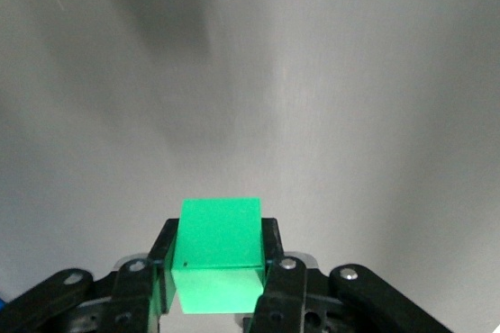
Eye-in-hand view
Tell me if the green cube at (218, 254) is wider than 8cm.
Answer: no
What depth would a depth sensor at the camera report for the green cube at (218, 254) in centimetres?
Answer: Roughly 13.1cm from the viewpoint.
